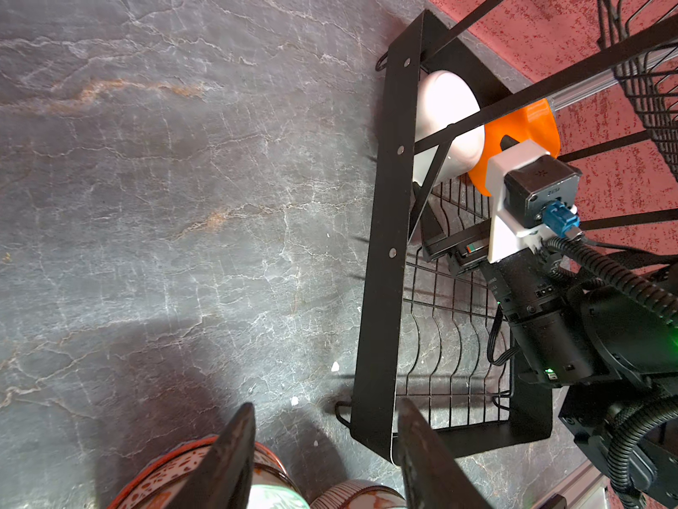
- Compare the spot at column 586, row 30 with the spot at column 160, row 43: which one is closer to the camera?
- Closer: the spot at column 160, row 43
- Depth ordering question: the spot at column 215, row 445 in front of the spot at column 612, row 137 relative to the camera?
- yep
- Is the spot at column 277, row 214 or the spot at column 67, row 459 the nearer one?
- Closer: the spot at column 67, row 459
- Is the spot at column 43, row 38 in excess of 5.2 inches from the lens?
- yep
